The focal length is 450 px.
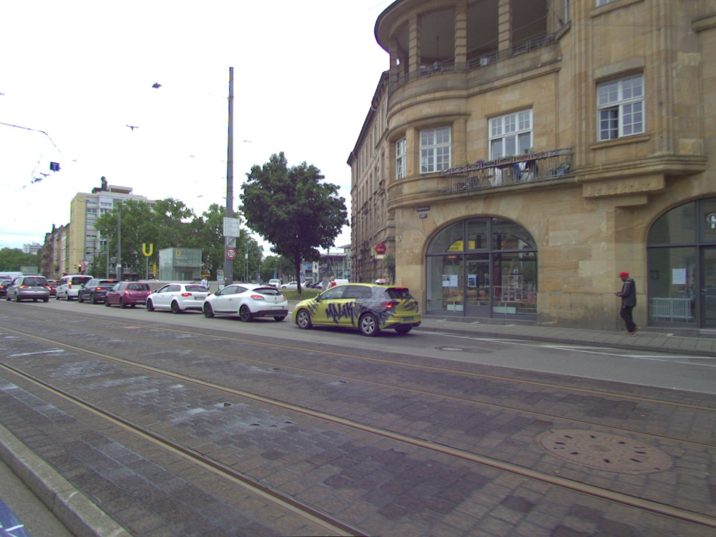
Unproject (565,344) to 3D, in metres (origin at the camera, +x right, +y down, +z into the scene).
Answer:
(5.12, 1.83, 11.40)

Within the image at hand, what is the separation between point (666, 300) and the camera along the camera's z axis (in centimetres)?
1364

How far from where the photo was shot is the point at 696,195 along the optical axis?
42.5 ft

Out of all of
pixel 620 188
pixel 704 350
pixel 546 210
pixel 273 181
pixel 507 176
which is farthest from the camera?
pixel 273 181

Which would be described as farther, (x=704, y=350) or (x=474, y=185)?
(x=474, y=185)

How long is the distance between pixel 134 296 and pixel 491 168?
62.4 feet

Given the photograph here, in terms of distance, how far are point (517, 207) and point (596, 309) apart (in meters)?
3.97

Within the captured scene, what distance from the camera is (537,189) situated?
15.1 m

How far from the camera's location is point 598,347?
11.1m

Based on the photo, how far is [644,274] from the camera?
44.8ft

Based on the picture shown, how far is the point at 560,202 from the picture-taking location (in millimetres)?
14666

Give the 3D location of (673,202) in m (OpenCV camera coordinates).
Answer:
(8.93, -1.81, 13.22)

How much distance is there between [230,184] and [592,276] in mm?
18050

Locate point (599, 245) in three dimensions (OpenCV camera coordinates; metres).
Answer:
(7.28, -0.66, 13.98)

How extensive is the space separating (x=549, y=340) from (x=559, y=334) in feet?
2.26

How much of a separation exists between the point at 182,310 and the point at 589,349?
16152mm

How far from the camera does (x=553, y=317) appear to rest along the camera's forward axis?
48.3ft

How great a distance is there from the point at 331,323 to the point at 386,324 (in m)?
1.95

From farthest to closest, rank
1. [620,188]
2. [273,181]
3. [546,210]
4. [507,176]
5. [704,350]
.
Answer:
[273,181]
[507,176]
[546,210]
[620,188]
[704,350]

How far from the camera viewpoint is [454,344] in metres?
10.8

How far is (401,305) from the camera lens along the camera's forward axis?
12.0 m

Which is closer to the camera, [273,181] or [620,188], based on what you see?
[620,188]

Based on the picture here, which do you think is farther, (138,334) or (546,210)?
(546,210)
